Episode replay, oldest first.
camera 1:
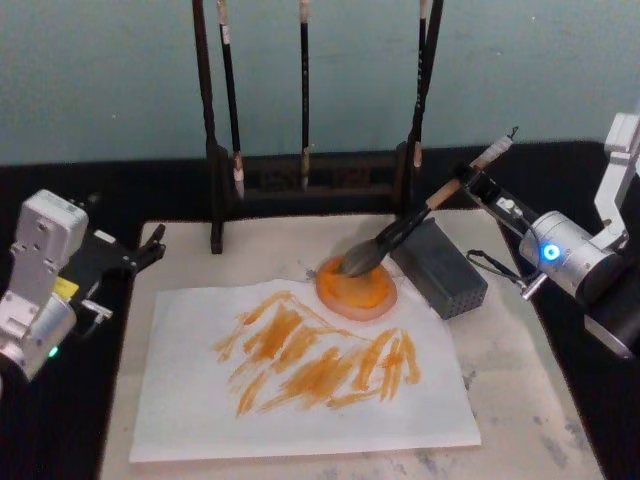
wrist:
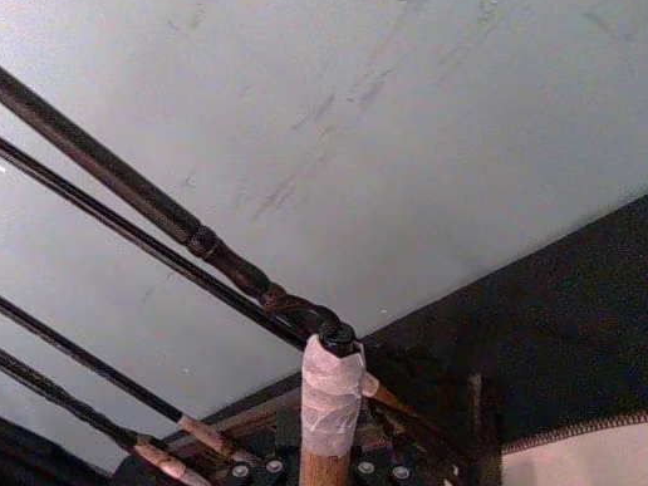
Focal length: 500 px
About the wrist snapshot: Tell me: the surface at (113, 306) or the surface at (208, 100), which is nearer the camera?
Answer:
the surface at (208, 100)
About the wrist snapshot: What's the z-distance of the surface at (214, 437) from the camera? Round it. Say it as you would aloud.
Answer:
thirty-one centimetres
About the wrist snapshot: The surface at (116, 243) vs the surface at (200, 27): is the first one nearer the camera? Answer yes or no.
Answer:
no
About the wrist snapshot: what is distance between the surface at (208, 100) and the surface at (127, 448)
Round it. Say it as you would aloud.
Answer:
twenty-seven centimetres
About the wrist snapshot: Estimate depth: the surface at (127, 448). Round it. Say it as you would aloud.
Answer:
thirty-six centimetres
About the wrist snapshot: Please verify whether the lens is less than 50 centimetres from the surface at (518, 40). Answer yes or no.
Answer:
yes
